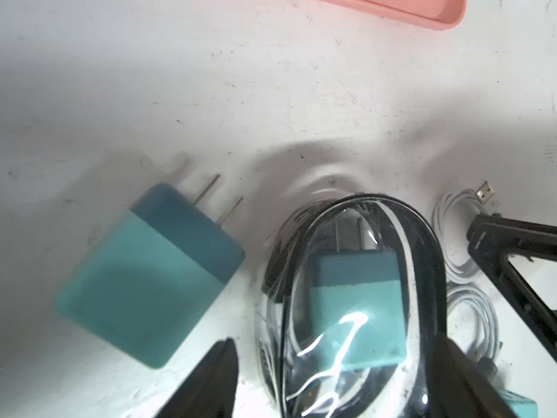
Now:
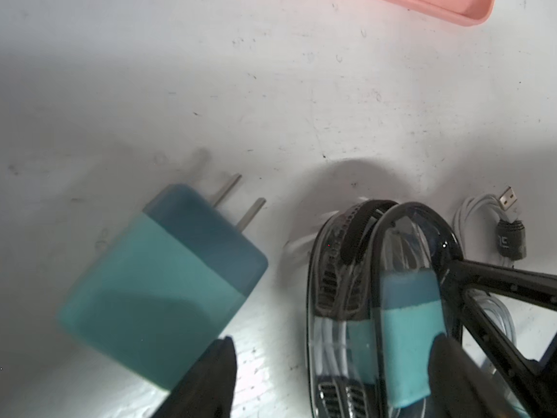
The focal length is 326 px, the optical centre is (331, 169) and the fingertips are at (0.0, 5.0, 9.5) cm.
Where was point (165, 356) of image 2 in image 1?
[153, 337]
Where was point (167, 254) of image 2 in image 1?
[153, 248]
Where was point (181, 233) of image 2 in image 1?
[165, 228]
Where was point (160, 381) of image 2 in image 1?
[150, 363]
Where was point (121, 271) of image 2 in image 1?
[111, 263]
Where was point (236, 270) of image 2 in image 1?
[215, 261]
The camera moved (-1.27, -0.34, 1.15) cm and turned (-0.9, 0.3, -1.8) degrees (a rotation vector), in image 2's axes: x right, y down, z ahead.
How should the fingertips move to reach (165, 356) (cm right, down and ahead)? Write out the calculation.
In image 1: (153, 337)
Lens distortion: small
With the camera's turn undone = (153, 337) rotated by (0.9, -0.3, 1.8) degrees = (147, 325)
Parallax in y = 325 − 356 = -31 px
Pixels from centre = 325 − 169 = 156 px
Depth = (focal length × move down − pixels from centre × move ahead) / parallax = (326 × (-0.34) − 156 × 1.15) / (-31) = (-110.84 − 179.4) / (-31) = -290.24 / (-31) = 9.4 cm
Right of the camera ≈ -4.8 cm
Down from the camera ≈ 5.0 cm
Offset = (right, down, depth) − fingertips = (-4.8, 5.0, 9.4) − (0.0, 5.0, 9.5) = (-4.8, 0.0, -0.1) cm
Between the fingers? maybe
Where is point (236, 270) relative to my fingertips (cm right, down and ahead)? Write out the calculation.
In image 1: (215, 261)
Lens distortion: small
With the camera's turn undone = (215, 261) rotated by (0.9, -0.3, 1.8) degrees = (211, 252)
Parallax in x = 211 − 236 = -25 px
Pixels from centre = 211 − 331 = -120 px
Depth = (focal length × move right − pixels from centre × move ahead) / parallax = (326 × (-1.27) − (-120) × 1.15) / (-25) = (-414.02 − (-138)) / (-25) = -276.02 / (-25) = 11.0 cm
Right of the camera ≈ -3.2 cm
Down from the camera ≈ 3.2 cm
Offset = (right, down, depth) − fingertips = (-3.2, 3.2, 11.0) − (0.0, 5.0, 9.5) = (-3.2, -1.8, 1.5) cm
Between the fingers? no
